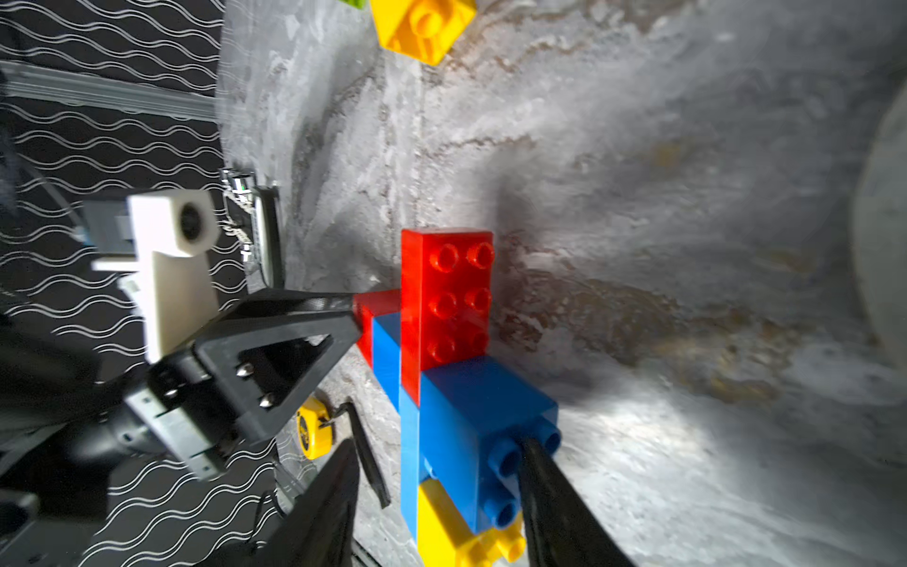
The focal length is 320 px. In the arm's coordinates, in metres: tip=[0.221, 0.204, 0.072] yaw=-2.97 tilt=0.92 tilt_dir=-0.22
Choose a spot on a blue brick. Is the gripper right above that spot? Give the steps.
Blue brick: pixel (470, 408)
Going straight down, the gripper lands at: (458, 448)
Error right in the picture ≈ 0.000 m
Error up in the picture ≈ 0.011 m
Picture right, in the arm's axes = (cos(yaw), sin(yaw)) = (cos(-2.97), sin(-2.97)) = (-0.985, -0.171)
Picture up, in the arm's axes = (-sin(yaw), cos(yaw)) = (0.171, -0.985)
Move = error right × picture right + error up × picture up = 0.000 × (-0.985, -0.171) + 0.011 × (0.171, -0.985) = (0.002, -0.011) m
Goal = tip + move = (0.221, 0.204) + (0.002, -0.011) = (0.223, 0.193) m
Distance to move = √(0.002² + (-0.011)²) = 0.011 m
Lined up (within 0.02 m)? 0.011 < 0.02, so yes
